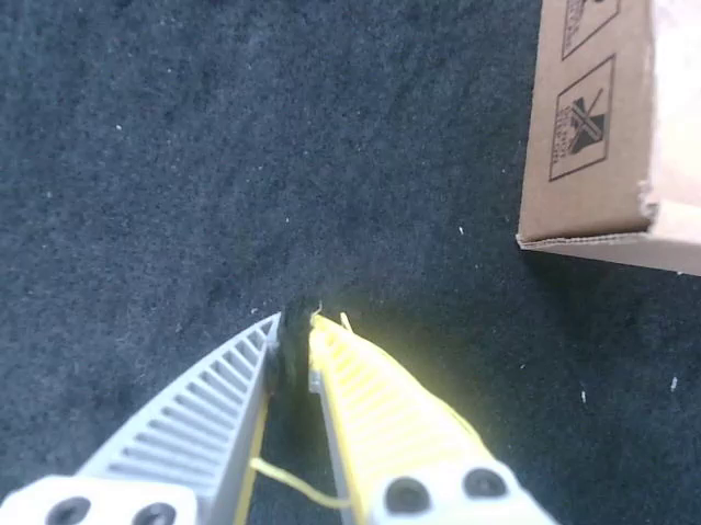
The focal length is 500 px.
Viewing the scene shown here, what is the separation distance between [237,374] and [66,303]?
5.8 centimetres

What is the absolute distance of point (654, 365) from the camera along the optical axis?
147mm

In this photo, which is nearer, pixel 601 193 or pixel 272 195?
pixel 601 193

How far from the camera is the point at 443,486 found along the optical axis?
73 mm

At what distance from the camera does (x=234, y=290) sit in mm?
134

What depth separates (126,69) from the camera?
13.4 cm

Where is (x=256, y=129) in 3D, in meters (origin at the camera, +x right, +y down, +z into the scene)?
(-0.026, -0.037, 0.137)

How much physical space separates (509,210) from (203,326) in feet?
0.30

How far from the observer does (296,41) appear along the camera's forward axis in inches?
5.52

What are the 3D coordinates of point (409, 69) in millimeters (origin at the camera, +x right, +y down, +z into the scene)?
(17, -55, 143)

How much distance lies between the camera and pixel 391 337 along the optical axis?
0.456 feet

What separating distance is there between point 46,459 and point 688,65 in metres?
0.17

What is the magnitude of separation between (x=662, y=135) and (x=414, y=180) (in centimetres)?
6.3

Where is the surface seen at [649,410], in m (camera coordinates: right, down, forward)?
(0.086, 0.043, 0.147)

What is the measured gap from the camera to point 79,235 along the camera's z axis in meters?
0.13

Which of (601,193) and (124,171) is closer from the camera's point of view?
(601,193)

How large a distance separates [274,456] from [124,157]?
0.294 ft

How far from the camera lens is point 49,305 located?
0.421 feet

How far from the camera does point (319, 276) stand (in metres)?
0.14

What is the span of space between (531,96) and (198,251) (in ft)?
0.34
